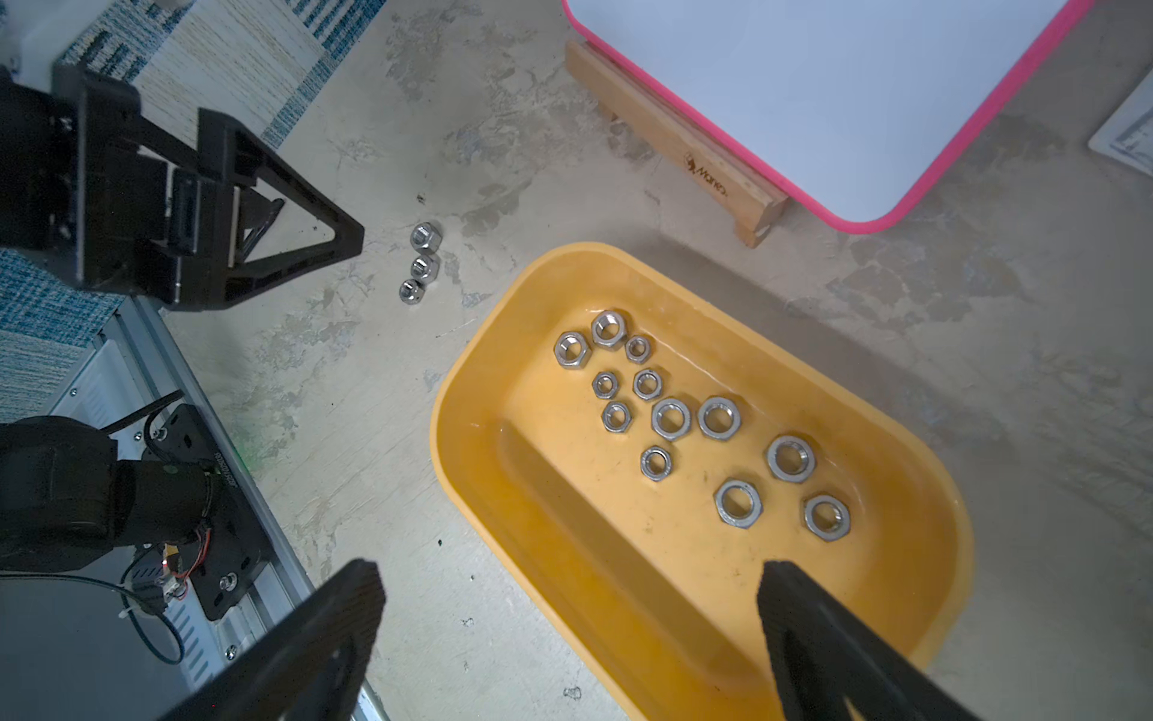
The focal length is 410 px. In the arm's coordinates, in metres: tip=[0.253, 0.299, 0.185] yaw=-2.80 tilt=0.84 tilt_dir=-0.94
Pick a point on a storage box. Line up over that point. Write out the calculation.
Storage box: pixel (454, 436)
Where the gripper would land: (655, 539)
Gap right in the image: about -0.117 m
Gap up in the image: about 0.056 m
Image right, in the arm's axes = (cos(yaw), sin(yaw)) = (cos(-2.80), sin(-2.80)) = (-0.942, -0.335)
Image up, in the arm's axes = (-sin(yaw), cos(yaw)) = (0.335, -0.942)
Move = gap right * image right + gap up * image up = -0.117 * (-0.942, -0.335) + 0.056 * (0.335, -0.942) = (0.129, -0.014) m
Goal = tip + move = (0.253, 0.299) + (0.129, -0.014) = (0.382, 0.285) m
Distance to move = sqrt(0.129^2 + (-0.014)^2) = 0.130 m
Already lined up (within 0.02 m)? 0.130 >= 0.02, so no
